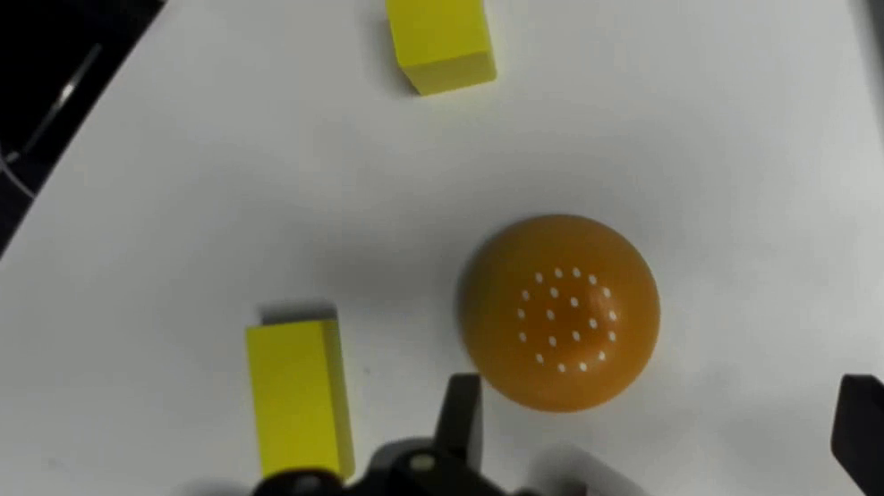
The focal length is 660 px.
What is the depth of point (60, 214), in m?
0.250
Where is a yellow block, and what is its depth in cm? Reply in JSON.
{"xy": [442, 43], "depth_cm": 20.7}
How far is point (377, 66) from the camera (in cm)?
23.7
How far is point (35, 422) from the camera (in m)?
0.255
